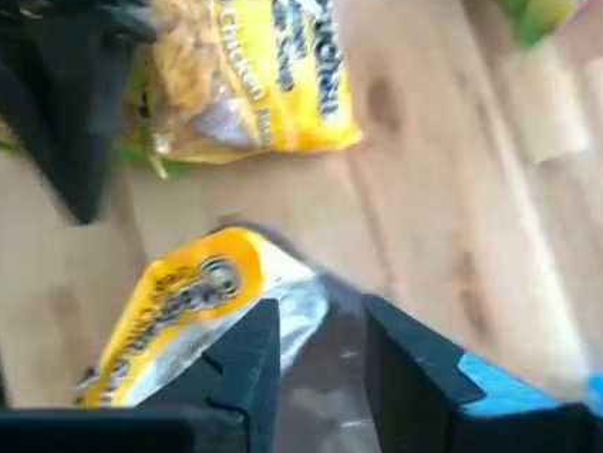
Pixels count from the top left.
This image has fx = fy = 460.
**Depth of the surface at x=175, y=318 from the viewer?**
16.2 centimeters

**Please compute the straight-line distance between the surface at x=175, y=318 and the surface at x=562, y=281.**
21.7 centimeters

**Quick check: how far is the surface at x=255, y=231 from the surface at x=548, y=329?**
17.2 centimeters

